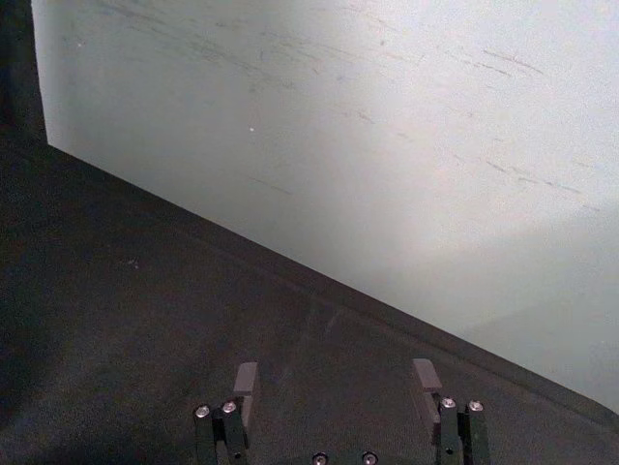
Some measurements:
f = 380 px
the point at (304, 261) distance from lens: 78.1 centimetres
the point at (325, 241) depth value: 75.0 centimetres
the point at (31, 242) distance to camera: 32.8 centimetres
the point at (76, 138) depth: 85.5 centimetres
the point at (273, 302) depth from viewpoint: 35.7 centimetres
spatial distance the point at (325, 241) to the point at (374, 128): 23.5 centimetres
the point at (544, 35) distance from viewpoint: 52.4 centimetres
